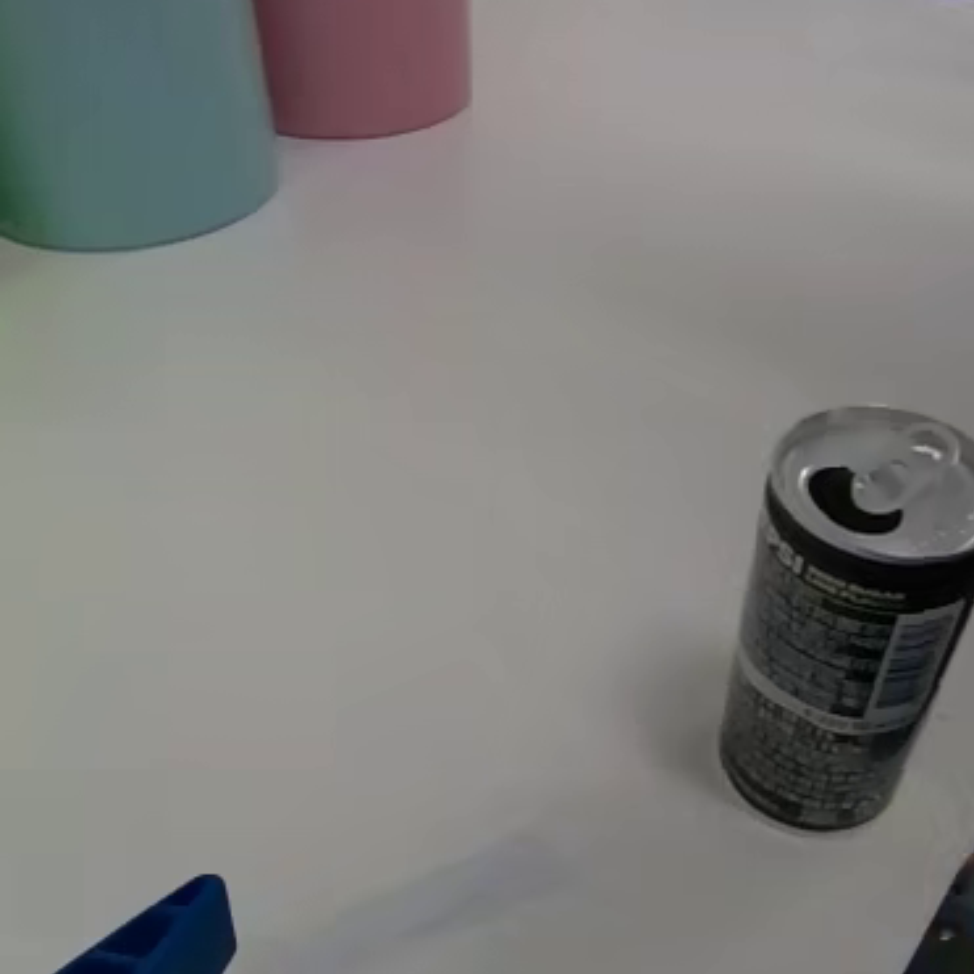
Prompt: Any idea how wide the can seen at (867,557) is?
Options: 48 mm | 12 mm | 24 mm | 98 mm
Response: 48 mm

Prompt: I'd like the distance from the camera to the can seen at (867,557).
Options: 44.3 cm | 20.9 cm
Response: 20.9 cm

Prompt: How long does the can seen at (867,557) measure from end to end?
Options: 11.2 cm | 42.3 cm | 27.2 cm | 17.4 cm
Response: 11.2 cm

